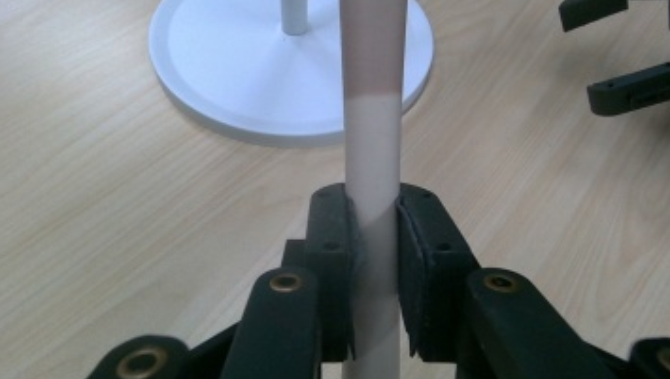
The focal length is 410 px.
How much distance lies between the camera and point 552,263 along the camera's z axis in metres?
0.236

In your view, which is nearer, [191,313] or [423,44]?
[191,313]

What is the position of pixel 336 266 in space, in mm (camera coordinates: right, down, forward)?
(0, 14, 75)

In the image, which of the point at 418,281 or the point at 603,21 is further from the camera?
the point at 603,21

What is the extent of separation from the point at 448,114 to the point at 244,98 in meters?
0.141

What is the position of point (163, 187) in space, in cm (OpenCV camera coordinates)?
(-10.2, -0.1, 24.2)

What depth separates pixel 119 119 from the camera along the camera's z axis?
0.265 metres

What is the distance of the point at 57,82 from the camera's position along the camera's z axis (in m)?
0.276

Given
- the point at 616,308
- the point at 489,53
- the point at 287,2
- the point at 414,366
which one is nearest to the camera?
the point at 414,366

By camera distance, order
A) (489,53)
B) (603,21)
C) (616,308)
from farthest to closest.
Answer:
(603,21) > (489,53) > (616,308)

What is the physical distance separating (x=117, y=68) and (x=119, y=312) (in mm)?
173

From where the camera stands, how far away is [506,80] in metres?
0.311

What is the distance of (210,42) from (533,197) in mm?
243

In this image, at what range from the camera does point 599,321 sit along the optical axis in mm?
220

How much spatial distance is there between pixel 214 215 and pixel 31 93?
0.517 feet

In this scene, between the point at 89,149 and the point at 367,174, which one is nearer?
the point at 367,174

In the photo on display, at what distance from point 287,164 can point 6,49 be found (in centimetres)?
22.1

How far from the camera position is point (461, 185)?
259 millimetres

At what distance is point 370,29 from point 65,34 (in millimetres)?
307

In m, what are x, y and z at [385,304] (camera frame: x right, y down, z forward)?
(0.012, 0.028, 0.098)

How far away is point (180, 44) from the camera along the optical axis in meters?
0.288

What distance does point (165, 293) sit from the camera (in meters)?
0.211

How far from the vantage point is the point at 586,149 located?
282 mm
